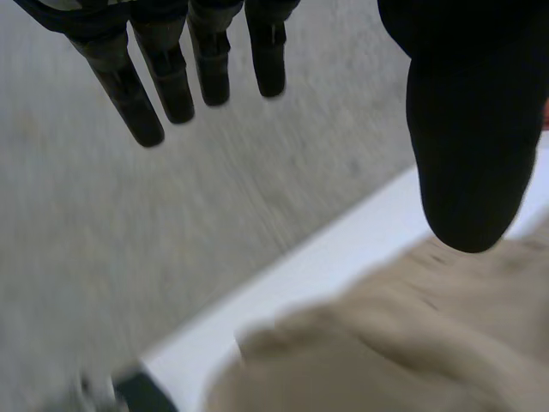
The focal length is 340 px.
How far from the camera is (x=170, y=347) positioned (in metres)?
0.55

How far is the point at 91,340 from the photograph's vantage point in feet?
1.77

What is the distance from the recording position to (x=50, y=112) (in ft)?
1.67

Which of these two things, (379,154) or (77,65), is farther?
(379,154)

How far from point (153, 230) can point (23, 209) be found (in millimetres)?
188

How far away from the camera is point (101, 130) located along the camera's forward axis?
21.01 inches

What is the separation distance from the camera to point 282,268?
0.61 meters

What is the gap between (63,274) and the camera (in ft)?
1.72

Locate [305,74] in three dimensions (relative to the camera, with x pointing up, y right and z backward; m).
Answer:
(0.260, 0.059, -0.649)

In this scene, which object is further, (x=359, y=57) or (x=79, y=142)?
(x=359, y=57)

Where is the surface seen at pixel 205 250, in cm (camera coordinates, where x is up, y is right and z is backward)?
(-7.3, -12.4, -59.7)

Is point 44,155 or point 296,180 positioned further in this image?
point 296,180

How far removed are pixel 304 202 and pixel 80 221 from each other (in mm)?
388

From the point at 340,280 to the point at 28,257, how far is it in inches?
18.31

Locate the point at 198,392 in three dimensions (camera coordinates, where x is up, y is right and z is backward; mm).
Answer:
(-216, -90, -393)

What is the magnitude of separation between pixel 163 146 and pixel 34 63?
8.51 inches

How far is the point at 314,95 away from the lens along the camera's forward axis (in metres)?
0.66

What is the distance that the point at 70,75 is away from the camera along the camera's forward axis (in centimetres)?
51.6

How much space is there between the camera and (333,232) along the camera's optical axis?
635 millimetres

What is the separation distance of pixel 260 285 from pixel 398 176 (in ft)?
1.26

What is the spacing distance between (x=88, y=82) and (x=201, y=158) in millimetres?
207
